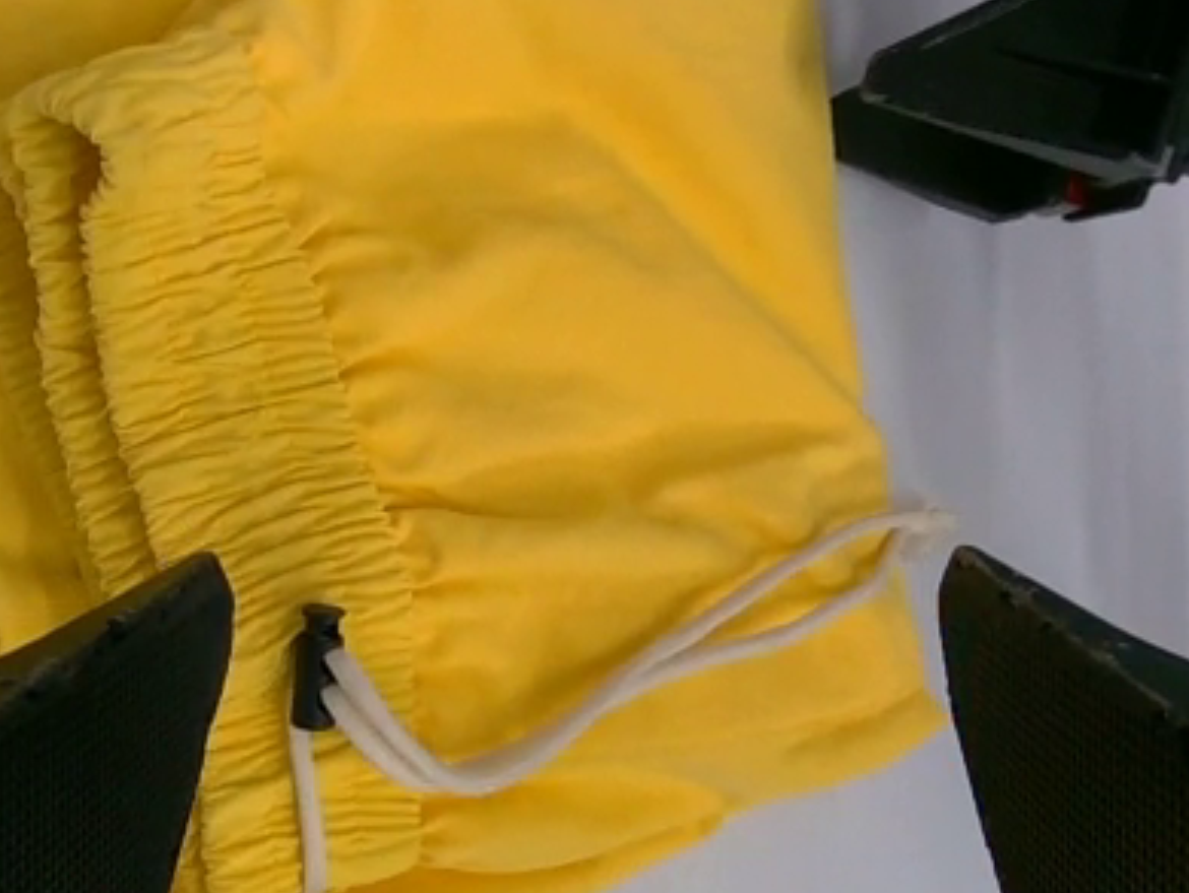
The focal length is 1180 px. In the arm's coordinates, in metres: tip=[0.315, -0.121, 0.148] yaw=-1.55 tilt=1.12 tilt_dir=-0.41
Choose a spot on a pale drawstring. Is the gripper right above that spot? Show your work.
Pale drawstring: at (620, 687)
Spot straight below the gripper: (156, 559)
Gap right in the picture ≈ 0.090 m
Gap up in the picture ≈ -0.031 m
Picture right, in the arm's axes = (cos(yaw), sin(yaw)) = (cos(-1.55), sin(-1.55)) = (0.021, -1.000)
Picture up, in the arm's axes = (-sin(yaw), cos(yaw)) = (1.000, 0.021)
Move = gap right × picture right + gap up × picture up = 0.090 × (0.021, -1.000) + (-0.031) × (1.000, 0.021) = (-0.029, -0.091) m
Target = tip + move = (0.315, -0.121) + (-0.029, -0.091) = (0.286, -0.212) m
Length of the move = √((-0.029)² + (-0.091)²) = 0.096 m
Lined up (within 0.02 m)? 0.096 ≥ 0.02, so no
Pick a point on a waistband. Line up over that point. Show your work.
Waistband: at (190, 391)
Spot straight below the gripper: (156, 559)
Gap right in the picture ≈ -0.007 m (measured parallel to the ground, though from here the point appears right of the landing spot)
Gap up in the picture ≈ 0.033 m
Picture right, in the arm's axes = (cos(yaw), sin(yaw)) = (cos(-1.55), sin(-1.55)) = (0.021, -1.000)
Picture up, in the arm's axes = (-sin(yaw), cos(yaw)) = (1.000, 0.021)
Move = gap right × picture right + gap up × picture up = -0.007 × (0.021, -1.000) + 0.033 × (1.000, 0.021) = (0.033, 0.008) m
Target = tip + move = (0.315, -0.121) + (0.033, 0.008) = (0.348, -0.113) m
Length of the move = √(0.033² + 0.008²) = 0.034 m
Lined up already (within 0.02 m)? 0.034 ≥ 0.02, so no
